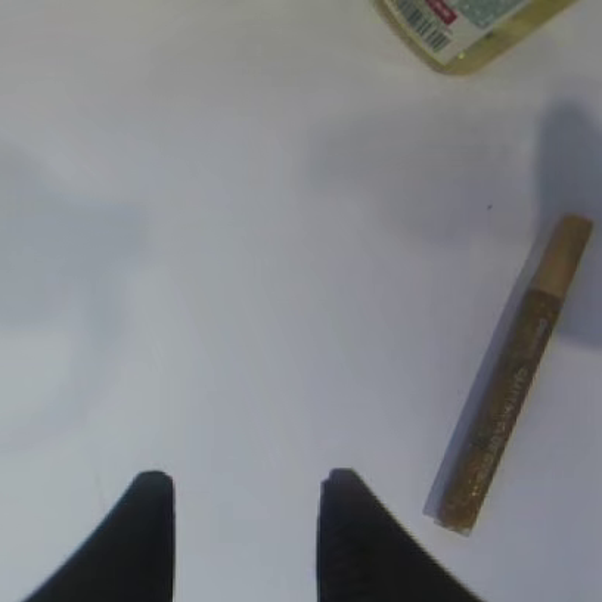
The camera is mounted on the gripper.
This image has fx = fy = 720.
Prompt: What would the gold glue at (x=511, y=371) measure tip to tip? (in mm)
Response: 130 mm

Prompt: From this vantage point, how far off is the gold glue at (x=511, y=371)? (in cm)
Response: 28.0 cm

